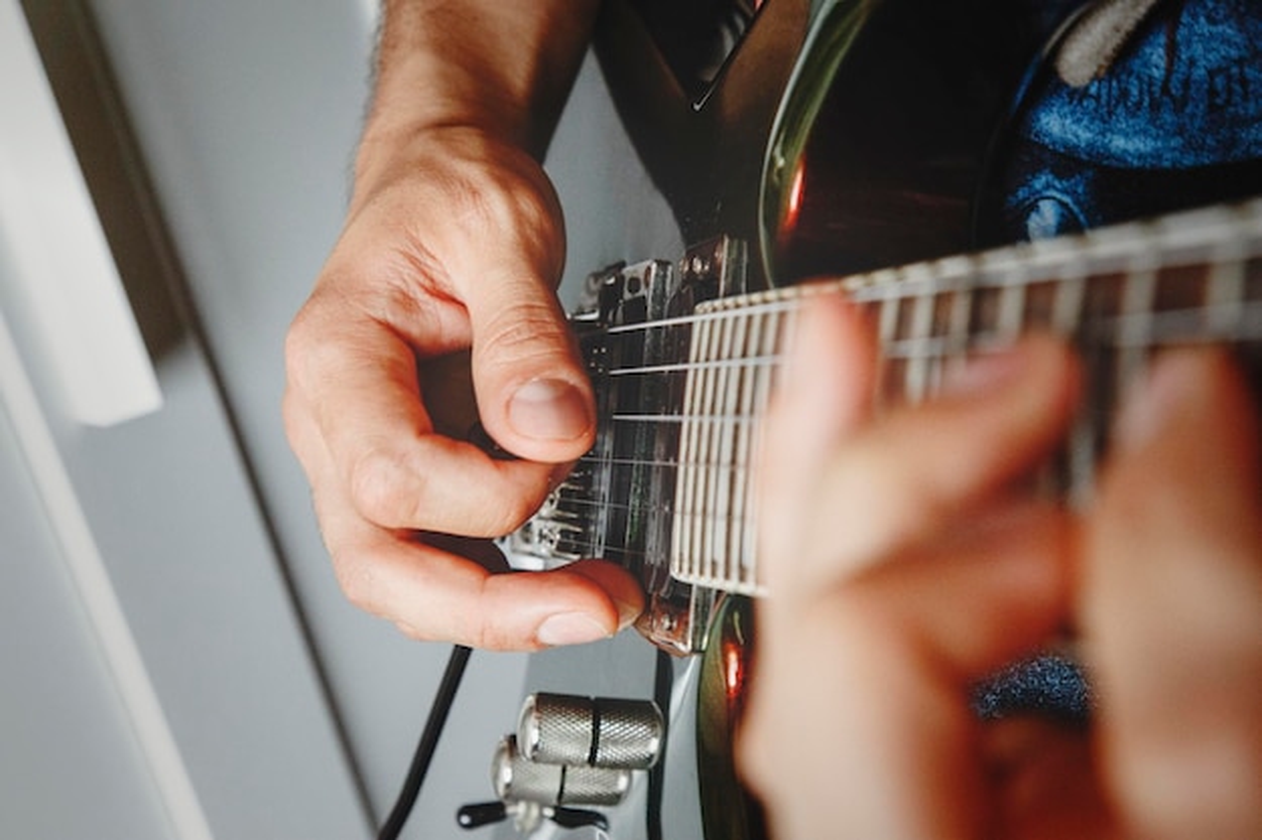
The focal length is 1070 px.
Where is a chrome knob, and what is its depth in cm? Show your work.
Location: (591, 732)
Edges: (519, 726), (662, 736)
Size in the image = sqrt((662 - 519)**2 + (736 - 726)**2) = 143 px
True size ~ 2.4 cm
Depth = focal length * true size / size in the image = 1070 * 2.4 / 143 = 18.0 cm
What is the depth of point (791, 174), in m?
0.139
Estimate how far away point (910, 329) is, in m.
0.103
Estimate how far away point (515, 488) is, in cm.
16.2
